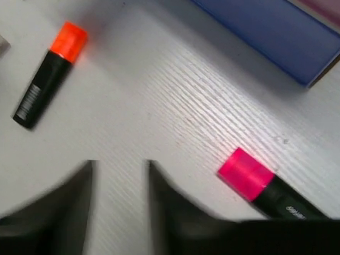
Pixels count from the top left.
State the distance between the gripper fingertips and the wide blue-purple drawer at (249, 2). About 14.5 centimeters
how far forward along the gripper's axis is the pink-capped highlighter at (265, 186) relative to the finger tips About 2.4 centimeters
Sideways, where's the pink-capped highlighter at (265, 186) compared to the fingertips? Right 9.9 centimeters
